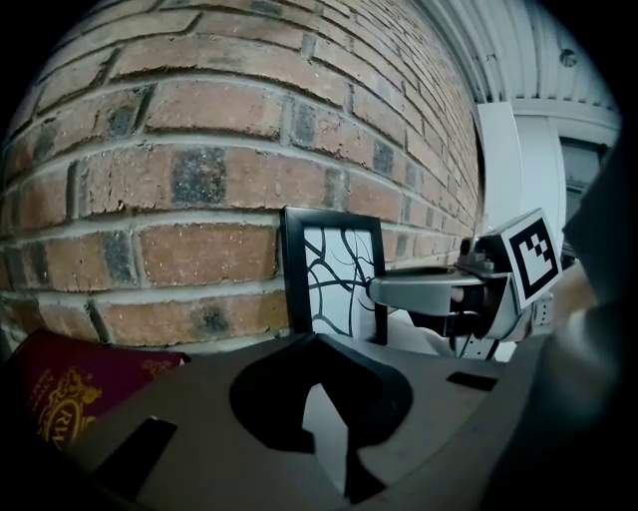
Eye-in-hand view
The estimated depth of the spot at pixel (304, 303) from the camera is 0.11 m.
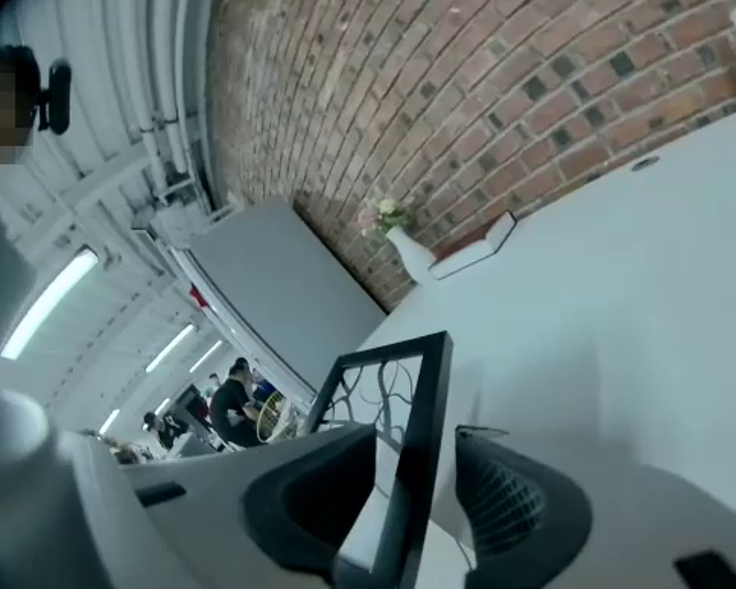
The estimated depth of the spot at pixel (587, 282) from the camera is 0.16 m.
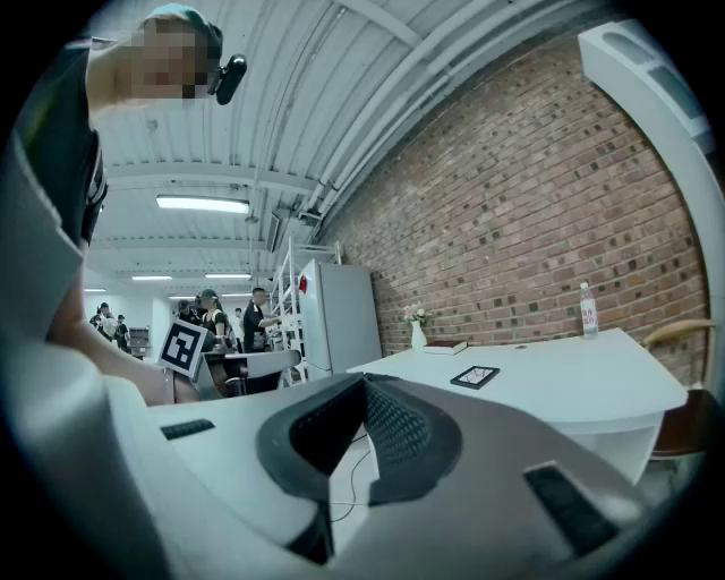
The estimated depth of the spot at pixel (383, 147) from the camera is 1.43 m.
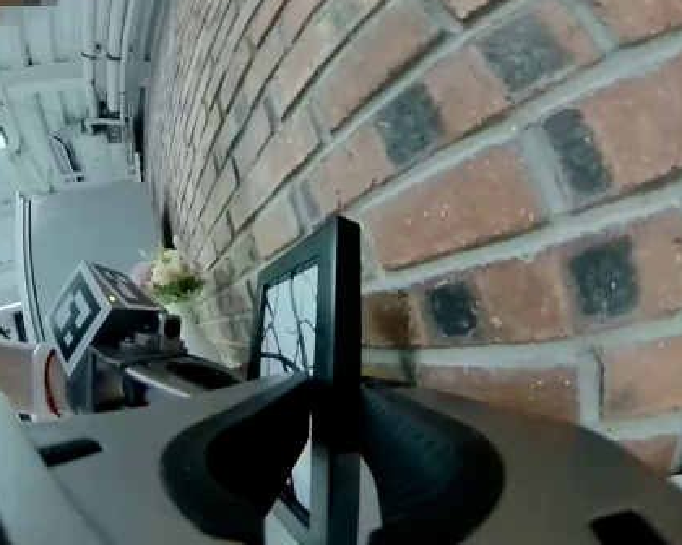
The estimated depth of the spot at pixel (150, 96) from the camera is 1.07 m.
